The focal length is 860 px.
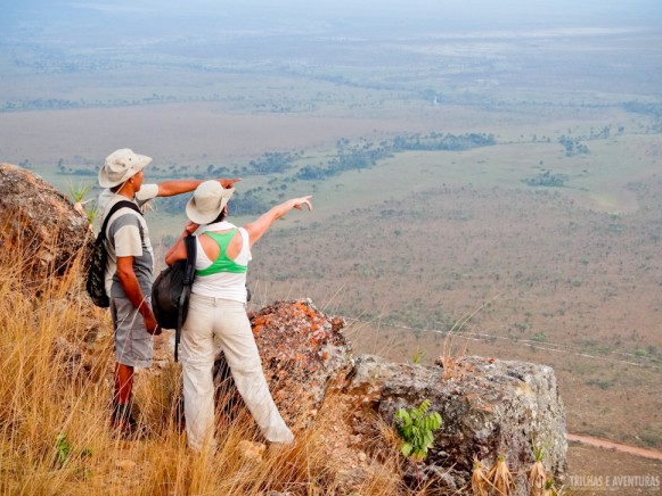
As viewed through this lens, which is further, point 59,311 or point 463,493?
point 59,311

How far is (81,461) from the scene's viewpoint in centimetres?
365

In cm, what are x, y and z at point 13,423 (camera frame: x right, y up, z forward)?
(-138, -76, 373)

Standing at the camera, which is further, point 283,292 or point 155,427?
point 283,292

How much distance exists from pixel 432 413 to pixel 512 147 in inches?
2659

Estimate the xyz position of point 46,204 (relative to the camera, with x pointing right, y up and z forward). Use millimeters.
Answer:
(-1918, 295, 5784)

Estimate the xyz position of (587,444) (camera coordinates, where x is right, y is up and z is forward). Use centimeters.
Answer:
(466, -357, 1562)

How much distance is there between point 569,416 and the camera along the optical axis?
1851cm

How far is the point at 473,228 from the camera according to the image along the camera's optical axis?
47348 millimetres

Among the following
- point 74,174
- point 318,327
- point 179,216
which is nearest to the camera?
point 318,327

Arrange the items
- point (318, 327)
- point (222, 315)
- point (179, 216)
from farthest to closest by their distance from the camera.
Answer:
point (179, 216)
point (318, 327)
point (222, 315)

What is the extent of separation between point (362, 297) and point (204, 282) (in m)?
28.2

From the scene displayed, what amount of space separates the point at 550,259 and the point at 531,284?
5.79 meters

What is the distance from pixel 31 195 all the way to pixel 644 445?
46.8 ft

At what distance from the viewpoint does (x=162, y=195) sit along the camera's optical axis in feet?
17.1

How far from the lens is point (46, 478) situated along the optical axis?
11.1 ft

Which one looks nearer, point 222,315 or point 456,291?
point 222,315

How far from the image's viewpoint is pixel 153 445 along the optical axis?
4.02 meters

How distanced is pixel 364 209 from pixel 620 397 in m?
31.9

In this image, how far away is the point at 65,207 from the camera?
588 centimetres

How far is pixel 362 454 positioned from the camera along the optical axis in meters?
4.52

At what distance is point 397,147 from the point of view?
70555 mm

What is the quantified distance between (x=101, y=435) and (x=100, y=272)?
1.04 meters
